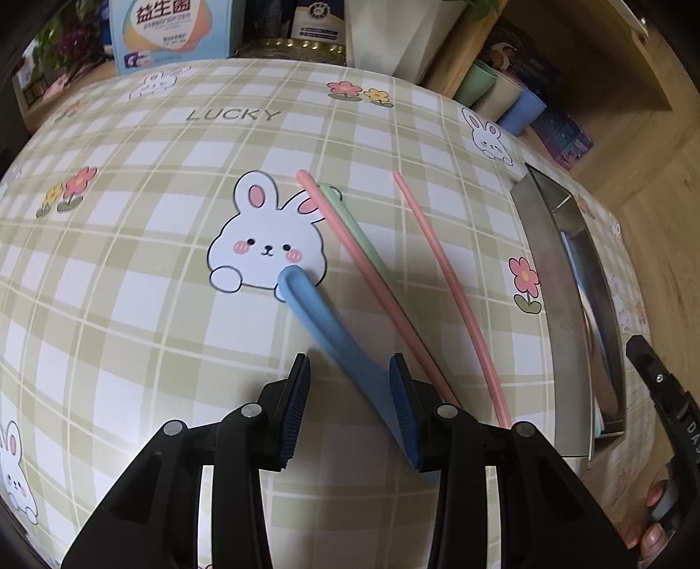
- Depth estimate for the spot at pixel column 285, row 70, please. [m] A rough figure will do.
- Looks like 0.25m.
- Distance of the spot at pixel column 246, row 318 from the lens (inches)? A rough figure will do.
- Approximately 5in.
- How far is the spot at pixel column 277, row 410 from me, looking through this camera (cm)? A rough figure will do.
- Looks like 8cm.
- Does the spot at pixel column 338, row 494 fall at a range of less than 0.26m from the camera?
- Yep
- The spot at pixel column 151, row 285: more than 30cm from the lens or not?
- Nope
